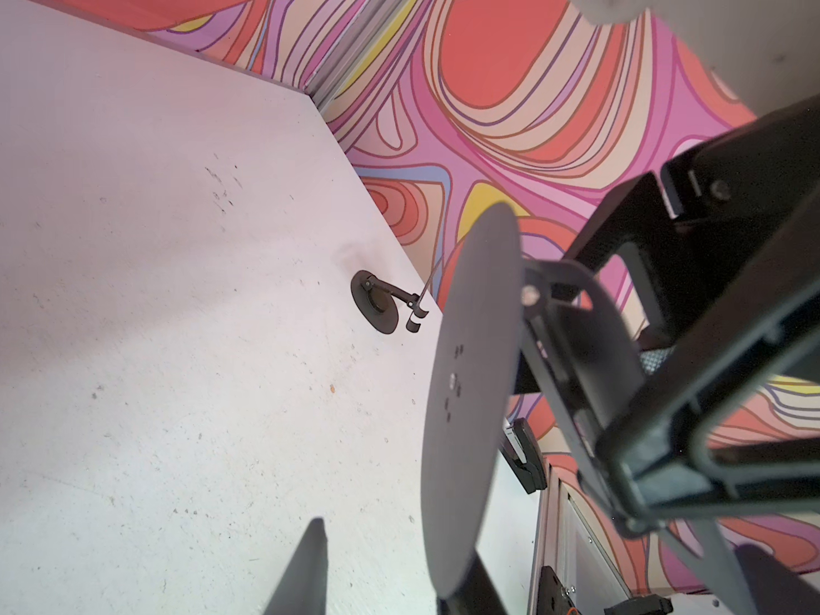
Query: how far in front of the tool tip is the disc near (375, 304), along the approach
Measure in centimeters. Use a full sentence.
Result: Ignoring sideways offset, the disc near (375, 304) is ahead of the fingertips along the tool axis by 36.3 centimeters.
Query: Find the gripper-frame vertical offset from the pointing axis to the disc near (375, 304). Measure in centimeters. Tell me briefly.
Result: Shift 9.7 centimeters down.
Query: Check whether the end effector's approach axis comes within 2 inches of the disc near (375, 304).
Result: No
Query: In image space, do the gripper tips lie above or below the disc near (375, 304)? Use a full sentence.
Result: The gripper tips appear below the disc near (375, 304) in the 2D image.
